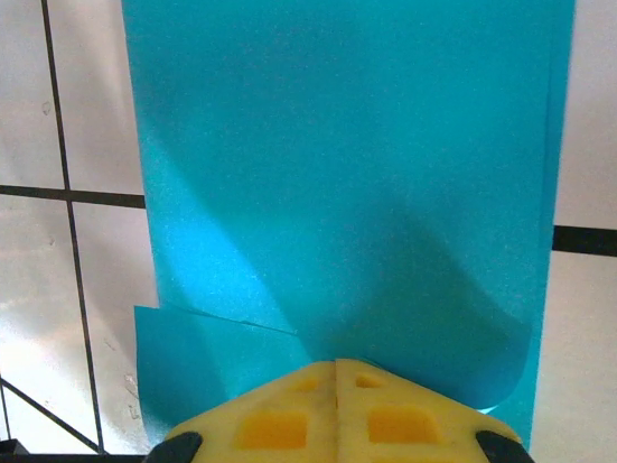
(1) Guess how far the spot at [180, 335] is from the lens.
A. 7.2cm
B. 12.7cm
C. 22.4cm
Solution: B
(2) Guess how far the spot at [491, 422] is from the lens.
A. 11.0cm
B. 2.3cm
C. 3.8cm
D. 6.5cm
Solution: D
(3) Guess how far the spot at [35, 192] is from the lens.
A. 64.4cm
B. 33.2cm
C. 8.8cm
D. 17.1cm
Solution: D
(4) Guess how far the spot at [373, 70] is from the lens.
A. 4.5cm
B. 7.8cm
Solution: B
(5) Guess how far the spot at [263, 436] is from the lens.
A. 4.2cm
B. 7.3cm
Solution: B
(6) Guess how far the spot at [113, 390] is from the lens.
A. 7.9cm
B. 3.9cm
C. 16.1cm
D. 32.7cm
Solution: C
